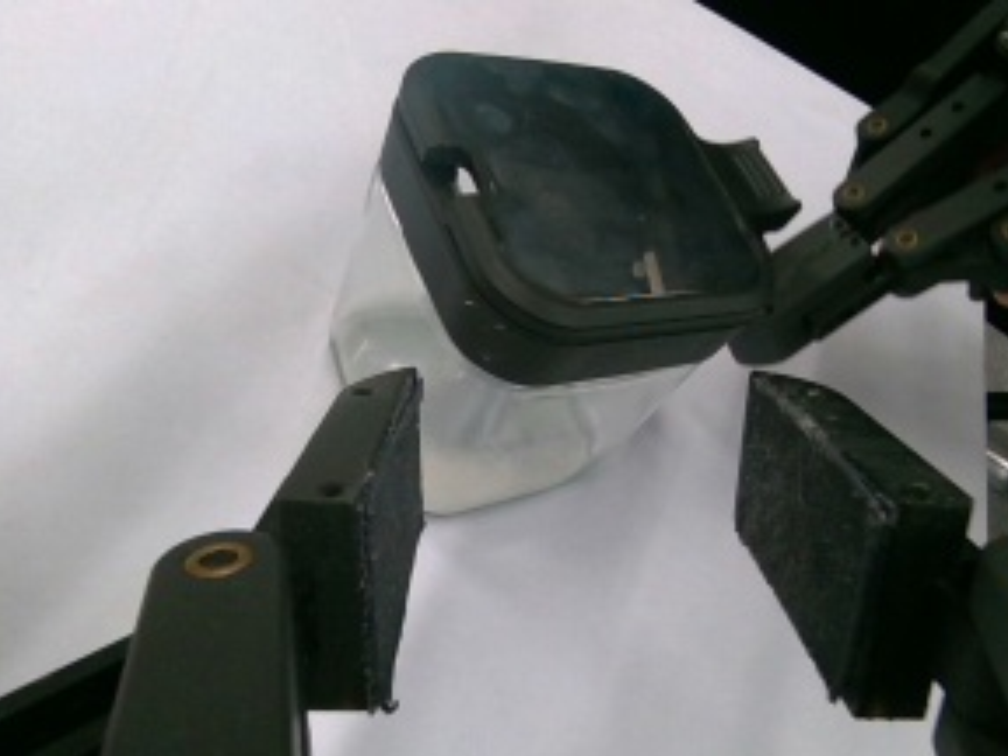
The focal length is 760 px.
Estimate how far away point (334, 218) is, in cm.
24.4
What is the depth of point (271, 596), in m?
0.07
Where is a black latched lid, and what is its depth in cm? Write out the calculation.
Location: (586, 218)
Edges: (398, 207), (764, 248)
Size in the image = √((764 − 398)² + (248 − 207)²) = 368 px
Physical size ≈ 8.1 cm
Distance from the camera = focal length × physical size / size in the image = 760 × 8.1 / 368 = 16.7 cm
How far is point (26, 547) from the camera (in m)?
0.16
